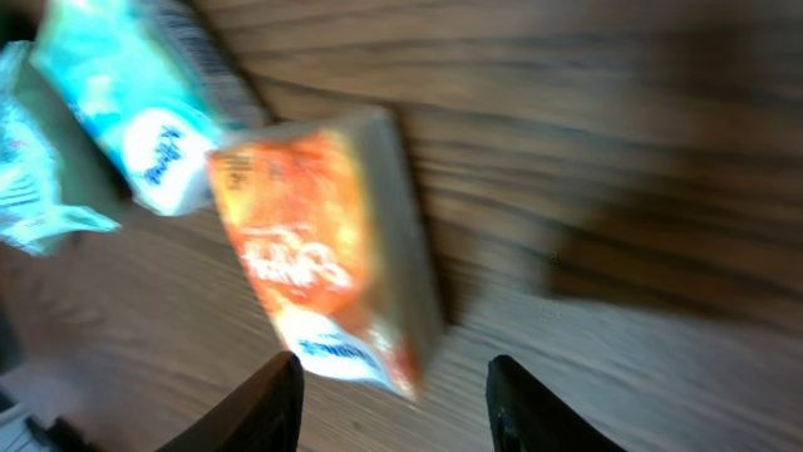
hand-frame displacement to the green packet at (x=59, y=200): left by 5 inches; up by 1 inch; forward by 3 inches
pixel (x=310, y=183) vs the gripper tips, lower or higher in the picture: higher
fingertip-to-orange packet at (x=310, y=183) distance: 2 inches
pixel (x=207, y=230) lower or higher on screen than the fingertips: higher
